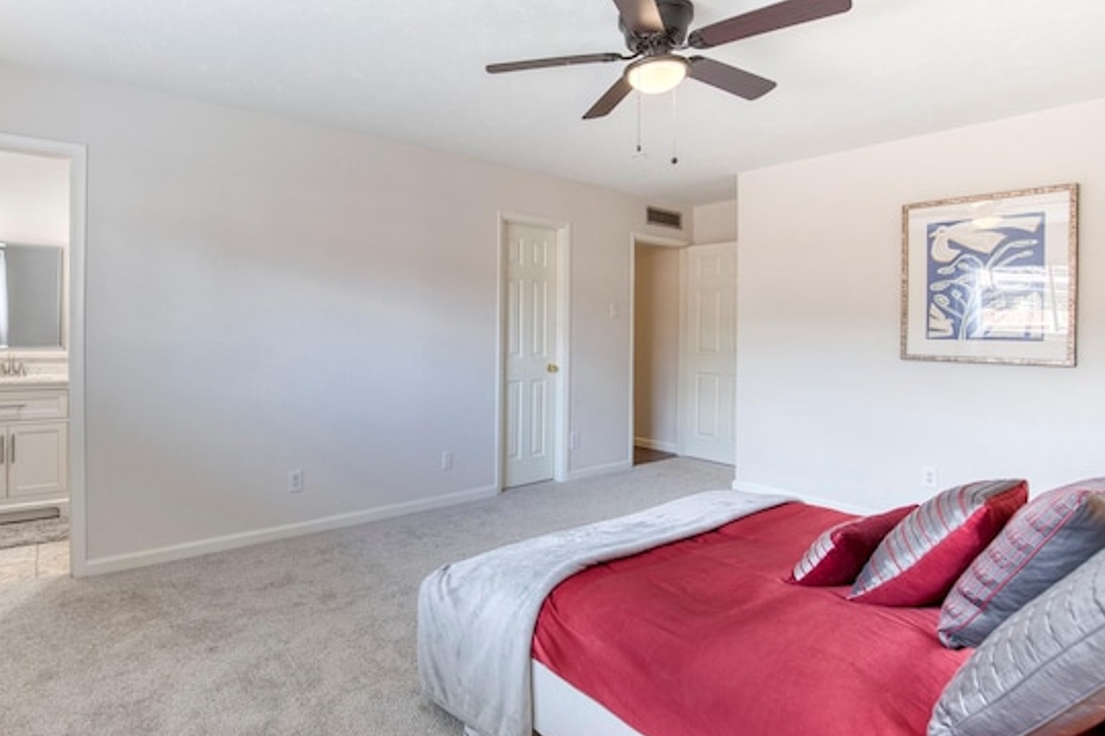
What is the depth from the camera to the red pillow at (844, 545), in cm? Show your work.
Opposite edges: (789, 580), (916, 506)
Physical size across the line of sight ≈ 39.7 cm
Size in pixels = sqrt((916 - 789)^2 + (580 - 506)^2) = 147 px
Focal length ≈ 600 px
Depth = focal length * physical size / size in pixels = 600 * 39.7 / 147 = 162.0 cm
